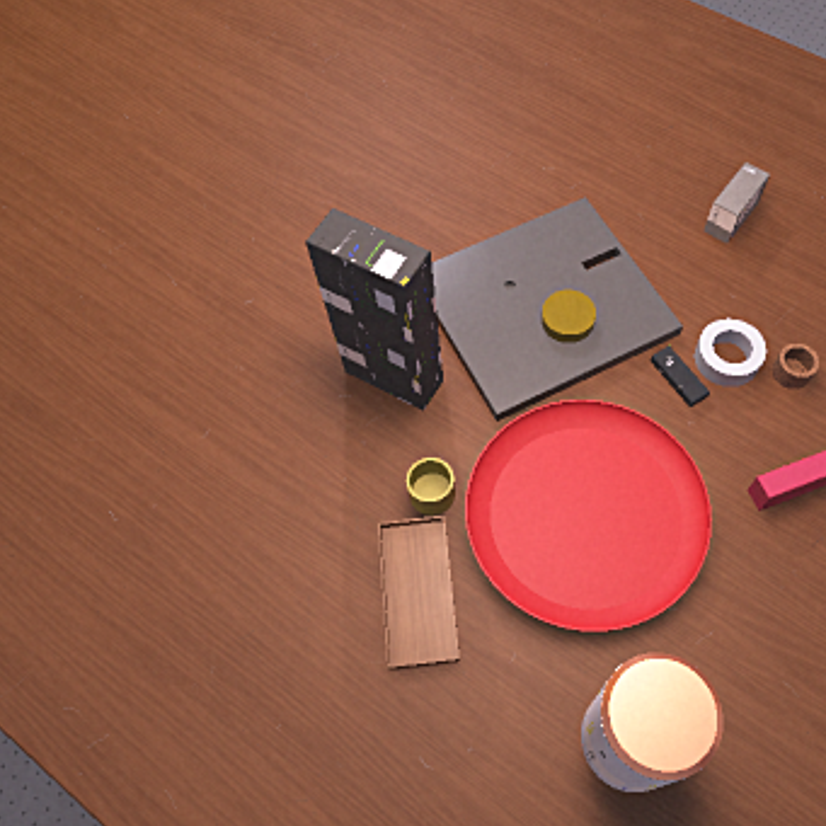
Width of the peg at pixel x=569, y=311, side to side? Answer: 4.4 cm
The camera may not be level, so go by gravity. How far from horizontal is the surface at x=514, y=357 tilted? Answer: 0 degrees
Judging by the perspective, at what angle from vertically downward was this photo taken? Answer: 28 degrees
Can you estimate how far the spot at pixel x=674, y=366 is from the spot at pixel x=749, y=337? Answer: 6.5 cm
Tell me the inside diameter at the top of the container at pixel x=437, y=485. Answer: 3.1 cm
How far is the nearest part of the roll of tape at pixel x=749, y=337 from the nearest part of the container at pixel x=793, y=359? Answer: 1.0 cm
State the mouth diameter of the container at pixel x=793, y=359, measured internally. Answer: 2.4 cm
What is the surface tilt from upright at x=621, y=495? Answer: 90 degrees
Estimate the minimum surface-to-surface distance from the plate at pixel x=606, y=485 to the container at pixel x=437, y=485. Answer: 1.0 cm
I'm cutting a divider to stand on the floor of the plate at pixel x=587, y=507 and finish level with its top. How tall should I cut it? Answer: 1.4 cm
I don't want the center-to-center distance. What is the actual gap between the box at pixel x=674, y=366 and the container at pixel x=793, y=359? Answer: 5.9 cm
